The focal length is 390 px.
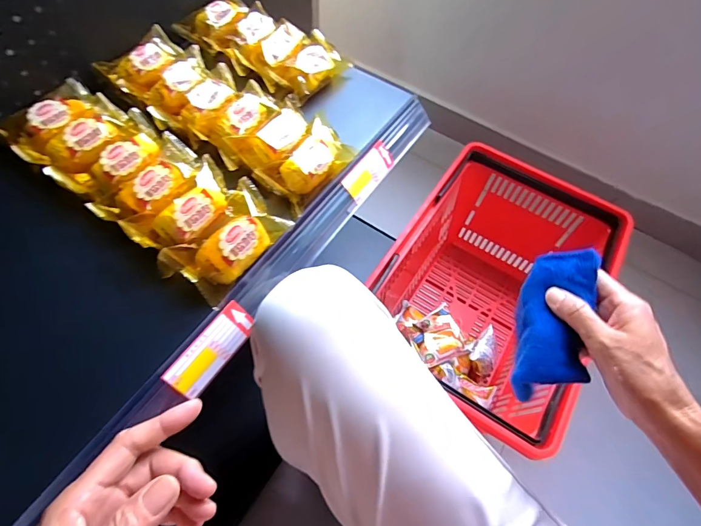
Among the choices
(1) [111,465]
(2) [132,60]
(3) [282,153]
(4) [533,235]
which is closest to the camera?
(1) [111,465]

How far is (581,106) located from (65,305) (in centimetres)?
120.9

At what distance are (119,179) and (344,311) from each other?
284 millimetres

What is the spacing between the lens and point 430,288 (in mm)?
880

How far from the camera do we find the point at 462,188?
82.4 centimetres

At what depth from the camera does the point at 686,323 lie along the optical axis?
0.849 metres

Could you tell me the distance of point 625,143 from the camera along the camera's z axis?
100.4 centimetres

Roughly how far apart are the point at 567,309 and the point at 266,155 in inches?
13.59

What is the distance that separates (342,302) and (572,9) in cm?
104.6

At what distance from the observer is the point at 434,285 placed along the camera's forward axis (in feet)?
2.895

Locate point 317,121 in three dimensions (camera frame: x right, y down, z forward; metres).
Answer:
(-0.039, -0.169, 0.468)

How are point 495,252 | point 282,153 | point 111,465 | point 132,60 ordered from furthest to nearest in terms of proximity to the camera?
point 495,252, point 132,60, point 282,153, point 111,465

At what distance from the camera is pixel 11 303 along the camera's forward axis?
50.3 centimetres

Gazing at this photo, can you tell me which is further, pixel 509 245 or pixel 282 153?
pixel 509 245

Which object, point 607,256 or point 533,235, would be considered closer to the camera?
point 607,256

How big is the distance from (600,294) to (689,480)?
15.2 centimetres

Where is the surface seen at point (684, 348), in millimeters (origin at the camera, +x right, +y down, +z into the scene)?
(721, 184, 848)

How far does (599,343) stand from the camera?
32.2cm

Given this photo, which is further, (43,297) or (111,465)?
(43,297)

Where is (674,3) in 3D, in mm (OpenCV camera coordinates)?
(678, -544, 824)

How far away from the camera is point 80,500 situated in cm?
23.5

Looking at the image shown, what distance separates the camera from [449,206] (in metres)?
0.792

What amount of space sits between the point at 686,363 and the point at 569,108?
0.680 meters
